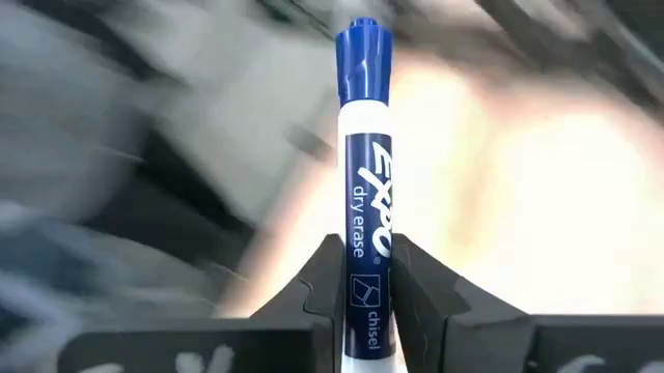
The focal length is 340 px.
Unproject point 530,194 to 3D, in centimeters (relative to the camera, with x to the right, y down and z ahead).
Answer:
(22.5, 0.7, 38.0)

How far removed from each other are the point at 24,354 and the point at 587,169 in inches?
47.87

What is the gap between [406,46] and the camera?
1.737 feet

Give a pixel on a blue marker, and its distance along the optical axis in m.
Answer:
(364, 187), 0.094 m

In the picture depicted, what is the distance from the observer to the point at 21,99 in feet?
2.083

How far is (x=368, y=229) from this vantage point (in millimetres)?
93

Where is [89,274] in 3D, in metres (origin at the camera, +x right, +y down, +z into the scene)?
(-0.625, 0.222, 0.857)

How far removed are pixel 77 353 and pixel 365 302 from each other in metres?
0.066

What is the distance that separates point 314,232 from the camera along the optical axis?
0.441m

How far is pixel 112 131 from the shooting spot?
745 millimetres

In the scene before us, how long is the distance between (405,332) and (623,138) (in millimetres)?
439

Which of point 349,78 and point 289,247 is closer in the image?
point 349,78

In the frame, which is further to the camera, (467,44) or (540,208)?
(467,44)

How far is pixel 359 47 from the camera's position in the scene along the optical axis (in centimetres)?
9.9

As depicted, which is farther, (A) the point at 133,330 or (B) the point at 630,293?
(B) the point at 630,293

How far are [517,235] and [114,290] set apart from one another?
38.22 inches

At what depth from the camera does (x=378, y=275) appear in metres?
0.091

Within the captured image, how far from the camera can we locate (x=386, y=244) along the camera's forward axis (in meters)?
0.094
